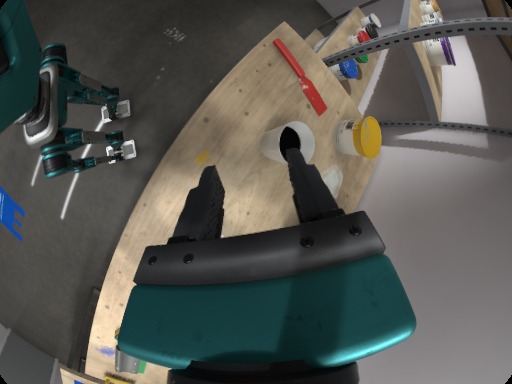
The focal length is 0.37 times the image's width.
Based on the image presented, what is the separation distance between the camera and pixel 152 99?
1027 mm

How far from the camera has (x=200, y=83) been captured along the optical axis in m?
1.138

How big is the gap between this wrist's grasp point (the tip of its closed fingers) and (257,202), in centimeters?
33.6

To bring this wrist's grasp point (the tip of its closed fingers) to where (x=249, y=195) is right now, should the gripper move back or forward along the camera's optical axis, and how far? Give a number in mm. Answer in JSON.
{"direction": "forward", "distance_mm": 320}

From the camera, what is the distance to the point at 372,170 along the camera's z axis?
69.1 cm

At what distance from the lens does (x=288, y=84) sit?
453 millimetres

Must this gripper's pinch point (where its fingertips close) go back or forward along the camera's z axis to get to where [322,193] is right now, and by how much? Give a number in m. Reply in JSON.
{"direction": "back", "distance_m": 0.061}

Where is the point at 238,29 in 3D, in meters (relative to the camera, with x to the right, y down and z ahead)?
(-0.141, -1.309, 1.129)

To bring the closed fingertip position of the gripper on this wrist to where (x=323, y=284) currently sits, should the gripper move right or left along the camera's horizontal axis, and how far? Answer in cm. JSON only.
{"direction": "right", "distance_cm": 2.1}

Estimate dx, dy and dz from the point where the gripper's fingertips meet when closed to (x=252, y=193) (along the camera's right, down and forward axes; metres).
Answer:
(-0.007, 0.020, 0.322)

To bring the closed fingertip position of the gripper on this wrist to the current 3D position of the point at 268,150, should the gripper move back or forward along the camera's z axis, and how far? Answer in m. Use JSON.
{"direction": "forward", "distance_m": 0.260}

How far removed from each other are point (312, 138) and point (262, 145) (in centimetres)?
11.9

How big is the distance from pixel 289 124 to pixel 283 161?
0.085 meters

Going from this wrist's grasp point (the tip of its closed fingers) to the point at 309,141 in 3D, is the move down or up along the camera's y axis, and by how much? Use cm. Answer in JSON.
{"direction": "up", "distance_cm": 9.8}

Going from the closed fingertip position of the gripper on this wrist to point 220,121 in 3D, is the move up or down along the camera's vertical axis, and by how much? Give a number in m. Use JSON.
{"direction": "up", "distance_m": 0.143}

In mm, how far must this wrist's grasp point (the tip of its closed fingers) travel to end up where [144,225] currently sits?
348

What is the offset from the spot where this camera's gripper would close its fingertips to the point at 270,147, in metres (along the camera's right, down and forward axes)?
(0.033, -0.079, 0.246)

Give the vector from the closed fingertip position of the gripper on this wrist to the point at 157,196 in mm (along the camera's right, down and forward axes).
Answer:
(-214, 26, 225)

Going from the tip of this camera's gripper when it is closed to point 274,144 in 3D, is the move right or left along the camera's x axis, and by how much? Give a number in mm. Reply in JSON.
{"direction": "right", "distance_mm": 40}
